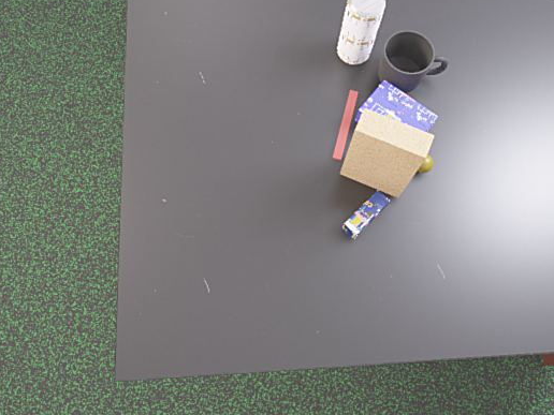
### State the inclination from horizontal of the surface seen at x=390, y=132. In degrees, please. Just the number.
0

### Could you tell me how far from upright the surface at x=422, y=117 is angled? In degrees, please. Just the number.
90

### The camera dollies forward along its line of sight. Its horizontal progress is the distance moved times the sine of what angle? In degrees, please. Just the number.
17

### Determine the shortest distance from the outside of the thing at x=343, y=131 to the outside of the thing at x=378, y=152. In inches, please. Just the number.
0.3

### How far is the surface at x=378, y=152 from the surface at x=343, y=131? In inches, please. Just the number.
5.7

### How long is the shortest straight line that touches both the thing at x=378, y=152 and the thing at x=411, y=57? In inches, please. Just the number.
5.0

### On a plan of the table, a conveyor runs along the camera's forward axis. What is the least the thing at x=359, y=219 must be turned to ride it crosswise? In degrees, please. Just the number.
45

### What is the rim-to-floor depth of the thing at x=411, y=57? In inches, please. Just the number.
2.5

